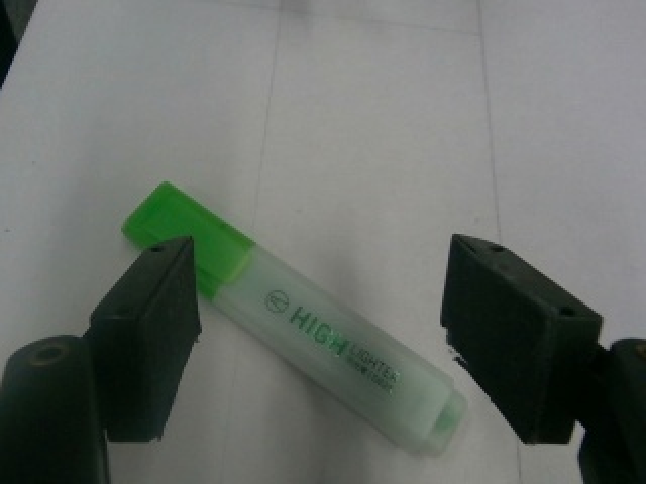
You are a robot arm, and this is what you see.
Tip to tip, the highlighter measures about 12.0 cm.
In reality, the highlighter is 2.4 cm wide.
